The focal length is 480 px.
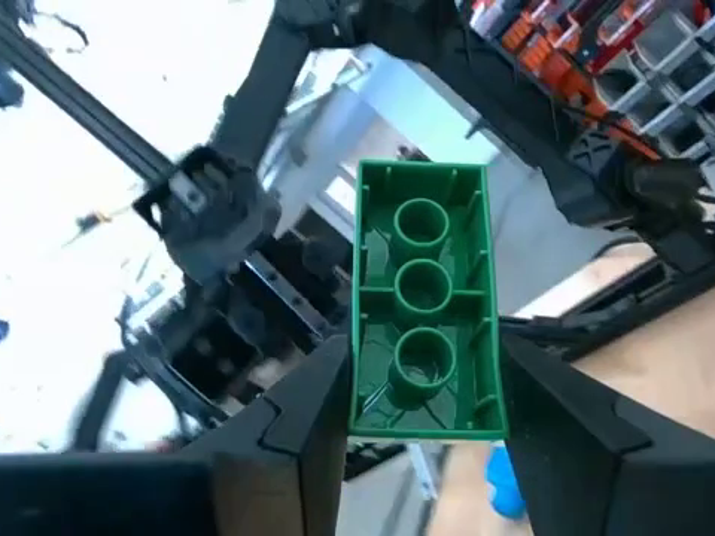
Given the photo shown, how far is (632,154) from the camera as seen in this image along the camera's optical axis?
1.340 ft

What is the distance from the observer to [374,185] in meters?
0.123

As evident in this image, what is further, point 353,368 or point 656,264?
point 656,264

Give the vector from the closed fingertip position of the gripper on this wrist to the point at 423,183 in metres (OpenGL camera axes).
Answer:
(0.003, 0.041, -0.014)

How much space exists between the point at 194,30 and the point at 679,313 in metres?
3.033

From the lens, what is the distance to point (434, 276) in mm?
113

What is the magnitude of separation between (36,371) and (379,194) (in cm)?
320.2

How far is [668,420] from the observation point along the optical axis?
0.207 feet

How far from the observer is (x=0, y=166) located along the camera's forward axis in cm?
256.4

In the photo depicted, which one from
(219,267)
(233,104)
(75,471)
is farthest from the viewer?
(233,104)

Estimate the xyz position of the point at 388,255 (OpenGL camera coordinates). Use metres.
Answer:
(0.008, 0.003, -0.121)

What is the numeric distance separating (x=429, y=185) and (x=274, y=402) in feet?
0.237

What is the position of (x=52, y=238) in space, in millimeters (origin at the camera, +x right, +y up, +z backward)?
(-1698, 162, -2725)

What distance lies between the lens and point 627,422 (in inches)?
2.48

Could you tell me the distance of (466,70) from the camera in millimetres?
410

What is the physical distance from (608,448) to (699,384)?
1.333ft

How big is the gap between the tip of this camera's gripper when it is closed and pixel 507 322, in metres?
0.469

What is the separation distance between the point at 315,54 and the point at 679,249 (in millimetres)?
367

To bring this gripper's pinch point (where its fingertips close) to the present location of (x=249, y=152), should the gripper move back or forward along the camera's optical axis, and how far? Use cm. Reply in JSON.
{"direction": "forward", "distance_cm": 26.7}

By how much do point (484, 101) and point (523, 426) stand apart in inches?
15.12

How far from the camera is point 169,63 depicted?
2.795m

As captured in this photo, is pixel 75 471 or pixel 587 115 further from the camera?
pixel 587 115

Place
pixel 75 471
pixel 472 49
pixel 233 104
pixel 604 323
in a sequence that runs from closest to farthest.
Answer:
pixel 75 471, pixel 233 104, pixel 472 49, pixel 604 323

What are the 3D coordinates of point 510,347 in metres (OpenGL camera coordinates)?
(0.030, -0.016, -0.094)

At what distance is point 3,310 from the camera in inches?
105.42

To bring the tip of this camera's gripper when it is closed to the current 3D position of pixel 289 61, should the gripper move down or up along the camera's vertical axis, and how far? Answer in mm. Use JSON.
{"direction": "up", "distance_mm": 184}

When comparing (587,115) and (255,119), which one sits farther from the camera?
(587,115)
